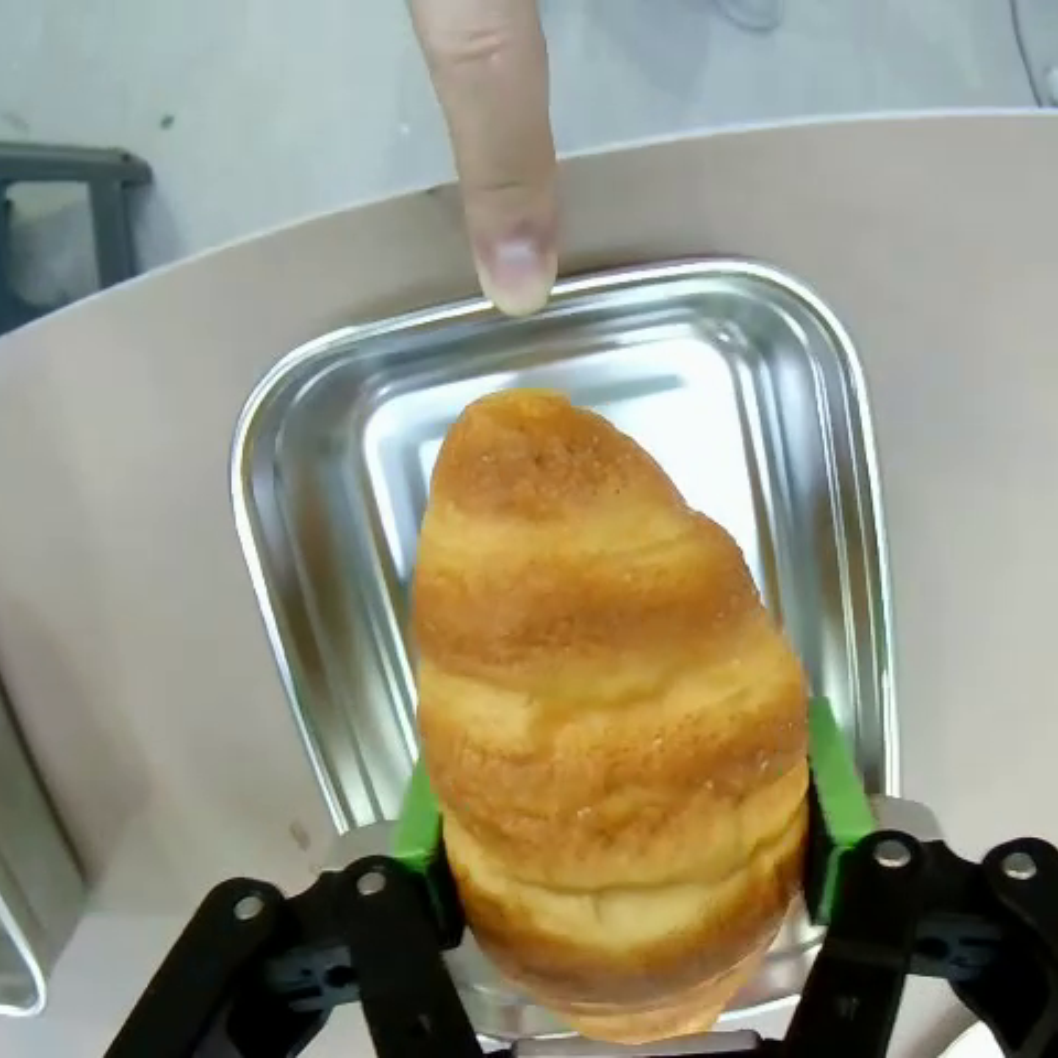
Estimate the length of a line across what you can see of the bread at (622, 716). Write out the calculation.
True size: about 5.3 cm
Endpoints: (419, 716), (803, 716)
Size in the image = 803 - 419 = 384 px
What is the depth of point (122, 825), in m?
0.225
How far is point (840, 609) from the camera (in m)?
0.182
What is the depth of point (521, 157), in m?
0.108
